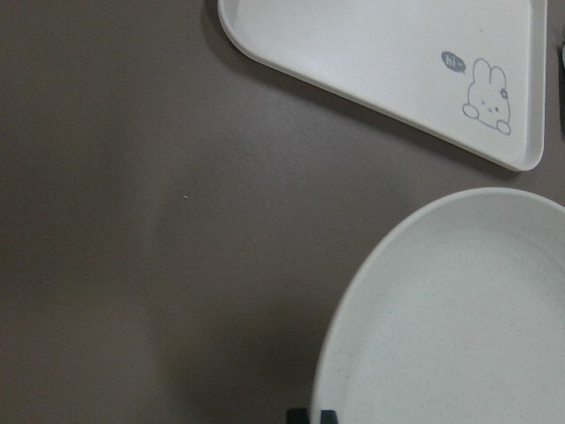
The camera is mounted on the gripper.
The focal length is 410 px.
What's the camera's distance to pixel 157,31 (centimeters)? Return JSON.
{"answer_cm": 24.4}
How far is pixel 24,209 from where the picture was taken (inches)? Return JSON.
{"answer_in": 7.9}
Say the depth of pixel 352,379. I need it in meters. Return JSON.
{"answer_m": 0.169}
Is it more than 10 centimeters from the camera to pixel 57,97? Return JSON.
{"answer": true}
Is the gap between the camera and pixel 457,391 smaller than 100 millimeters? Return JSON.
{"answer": false}
